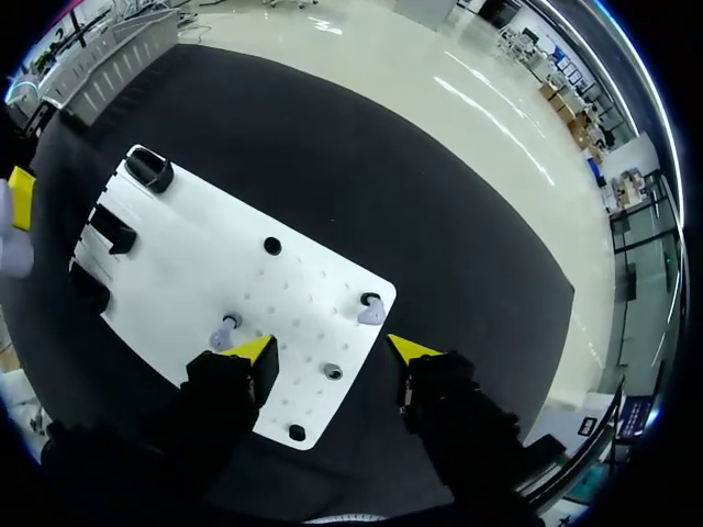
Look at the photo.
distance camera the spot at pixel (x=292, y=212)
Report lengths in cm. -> about 17.9cm
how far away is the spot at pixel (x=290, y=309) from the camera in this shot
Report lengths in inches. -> about 6.3in
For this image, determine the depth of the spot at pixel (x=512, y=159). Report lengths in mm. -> about 275mm
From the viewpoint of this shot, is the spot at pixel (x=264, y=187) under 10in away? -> yes
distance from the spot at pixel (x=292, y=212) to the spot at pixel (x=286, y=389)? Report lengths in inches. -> about 5.4in
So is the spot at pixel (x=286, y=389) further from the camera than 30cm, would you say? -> no
